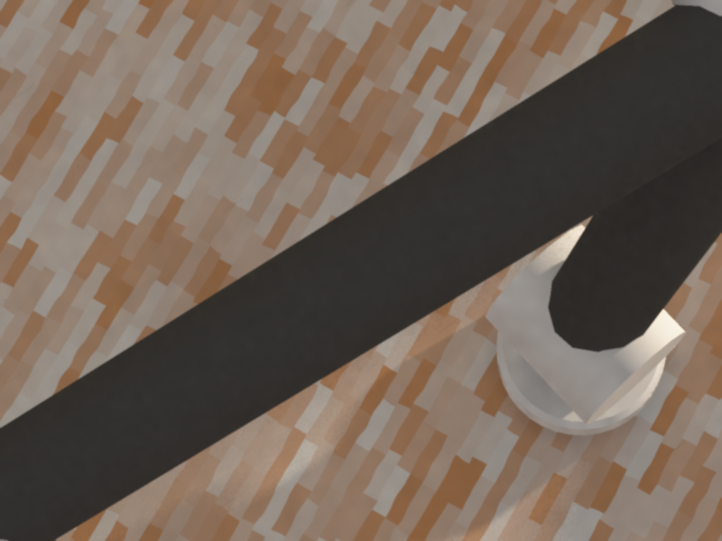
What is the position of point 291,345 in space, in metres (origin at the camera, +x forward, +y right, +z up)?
(0.946, -0.032, -0.034)

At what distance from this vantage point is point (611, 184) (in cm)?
91.3

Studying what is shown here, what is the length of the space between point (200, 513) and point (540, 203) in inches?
18.70

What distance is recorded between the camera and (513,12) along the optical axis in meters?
1.370

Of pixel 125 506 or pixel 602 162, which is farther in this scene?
pixel 125 506

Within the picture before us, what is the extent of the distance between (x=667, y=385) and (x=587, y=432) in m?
0.062

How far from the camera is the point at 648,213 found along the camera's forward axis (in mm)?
1041

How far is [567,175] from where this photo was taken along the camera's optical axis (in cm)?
90.8

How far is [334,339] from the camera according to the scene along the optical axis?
0.945 meters

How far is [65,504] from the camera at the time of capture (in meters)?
0.985

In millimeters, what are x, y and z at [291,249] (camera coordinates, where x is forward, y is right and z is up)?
(959, -32, 10)

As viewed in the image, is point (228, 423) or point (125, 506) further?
point (125, 506)

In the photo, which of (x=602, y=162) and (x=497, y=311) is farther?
(x=497, y=311)

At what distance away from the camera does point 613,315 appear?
1137mm

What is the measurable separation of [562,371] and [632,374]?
0.042 meters

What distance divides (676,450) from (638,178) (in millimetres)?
422

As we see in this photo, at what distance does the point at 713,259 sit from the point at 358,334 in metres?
0.443

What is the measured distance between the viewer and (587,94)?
90.6cm

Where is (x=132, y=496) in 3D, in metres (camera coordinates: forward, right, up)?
(1.320, -0.144, -0.142)

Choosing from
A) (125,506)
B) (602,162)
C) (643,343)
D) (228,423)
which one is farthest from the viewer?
(125,506)

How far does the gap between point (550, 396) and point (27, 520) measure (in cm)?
40.2

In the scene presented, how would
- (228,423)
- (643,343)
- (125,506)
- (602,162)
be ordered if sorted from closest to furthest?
(602,162), (228,423), (643,343), (125,506)

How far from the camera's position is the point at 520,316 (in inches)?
47.20
